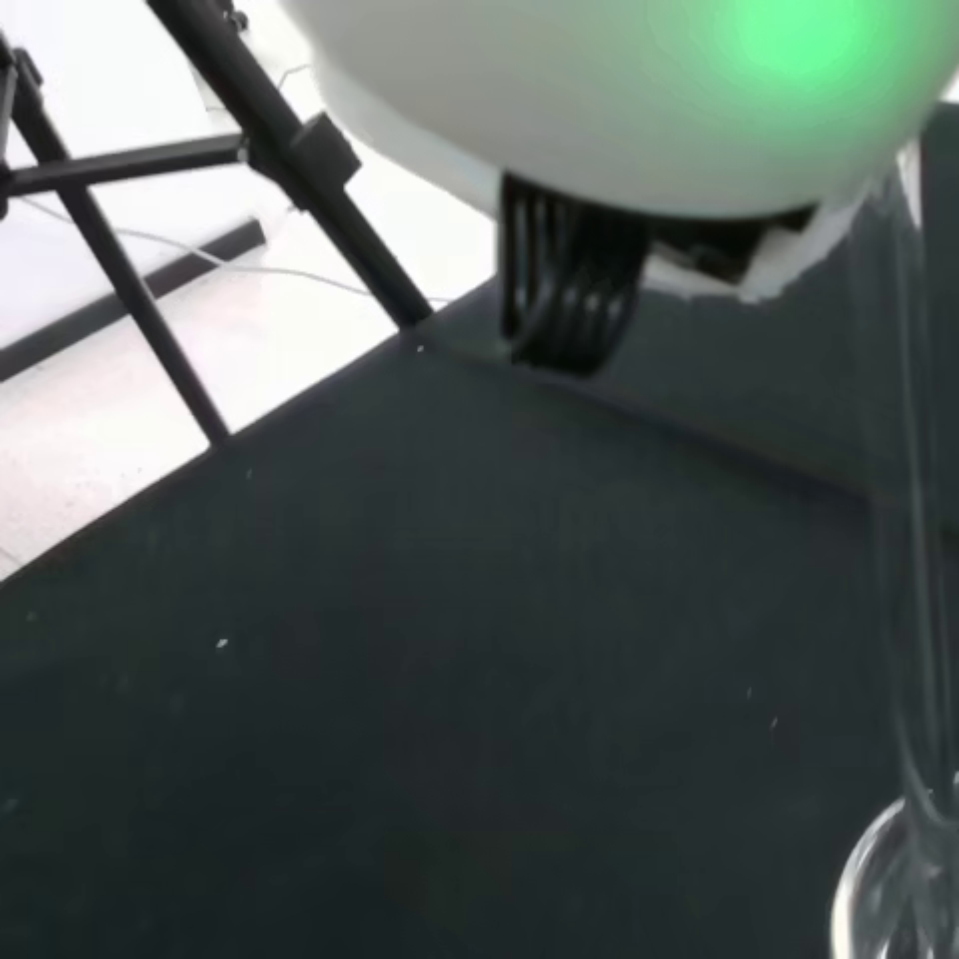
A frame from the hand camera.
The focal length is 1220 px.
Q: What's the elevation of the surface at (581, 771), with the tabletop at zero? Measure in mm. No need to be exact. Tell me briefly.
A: It's 0mm up.
